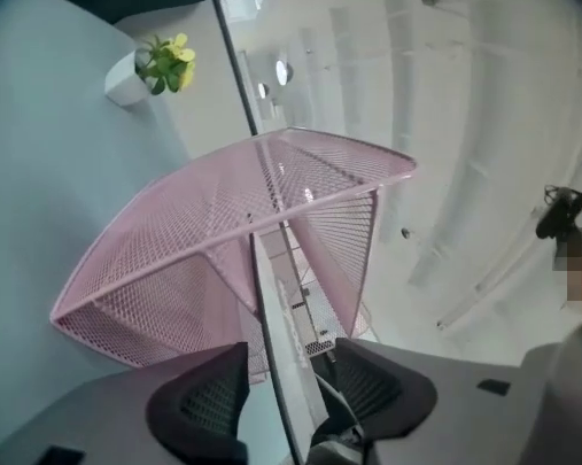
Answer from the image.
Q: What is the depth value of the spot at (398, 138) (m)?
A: 2.67 m.
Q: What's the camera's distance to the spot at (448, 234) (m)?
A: 2.30 m.
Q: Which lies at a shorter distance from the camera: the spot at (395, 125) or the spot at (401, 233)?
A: The spot at (395, 125).
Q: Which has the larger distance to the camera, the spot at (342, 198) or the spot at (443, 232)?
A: The spot at (443, 232).
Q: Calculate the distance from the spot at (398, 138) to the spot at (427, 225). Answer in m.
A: 1.65 m.
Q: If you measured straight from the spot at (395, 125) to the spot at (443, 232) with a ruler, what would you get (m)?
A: 2.03 m.
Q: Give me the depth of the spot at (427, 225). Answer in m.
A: 2.68 m.
